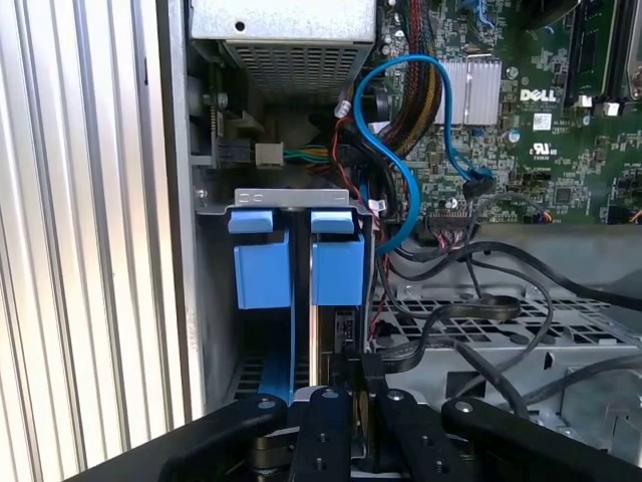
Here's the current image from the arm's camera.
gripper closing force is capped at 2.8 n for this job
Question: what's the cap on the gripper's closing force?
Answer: the closing force is capped at 2.8 n.

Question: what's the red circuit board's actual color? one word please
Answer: green

Question: Find the distance between pixel 442,421 and the camera. Report lengths in centimeters. Leave out the unit.
Answer: 10.2

Question: Could you check if the small dark connector near 346,345 is closer to the camera than 40 centimeters? Yes or no?
Answer: yes

Question: Which sits closer to the camera, the point near 314,351 or pixel 476,45, in this frame?
Answer: point near 314,351

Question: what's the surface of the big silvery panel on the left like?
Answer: it's covered in long ridges running up and down.

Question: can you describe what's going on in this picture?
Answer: it's a look inside an open computer case, with a circuit board at the top right and a bunch of cables running through the middle. a dark gripper reaches in from the bottom, close to a pair of blue plastic parts. a shiny metal panel fills the left side.

